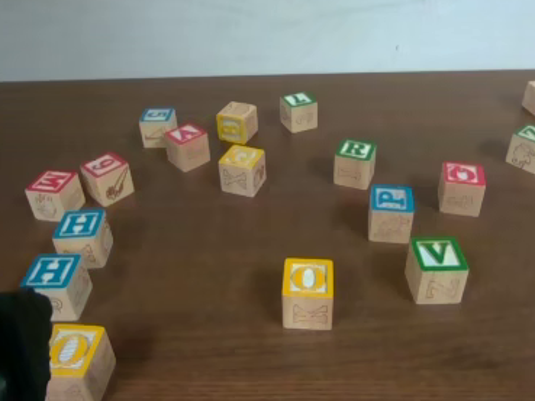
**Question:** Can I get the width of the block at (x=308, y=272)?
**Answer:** 1.1 inches

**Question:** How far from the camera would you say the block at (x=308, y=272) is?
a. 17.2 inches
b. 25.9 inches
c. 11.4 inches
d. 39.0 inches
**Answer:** c

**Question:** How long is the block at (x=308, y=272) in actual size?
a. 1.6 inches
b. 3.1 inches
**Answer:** a

